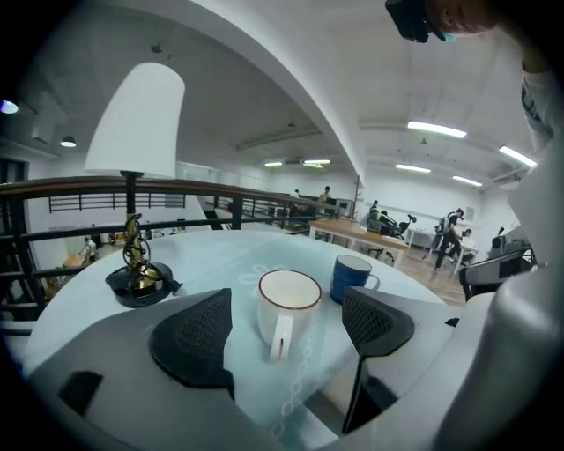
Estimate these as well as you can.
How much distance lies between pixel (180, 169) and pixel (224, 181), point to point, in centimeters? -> ~189.1 cm.
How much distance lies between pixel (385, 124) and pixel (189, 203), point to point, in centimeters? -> ~667.7 cm.
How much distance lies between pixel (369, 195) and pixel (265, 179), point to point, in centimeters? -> ~492.6 cm.
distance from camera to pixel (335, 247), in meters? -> ~0.652 m.
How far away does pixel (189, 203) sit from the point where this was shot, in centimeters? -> ~429.5 cm.
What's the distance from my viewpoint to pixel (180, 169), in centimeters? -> ~410.1 cm.
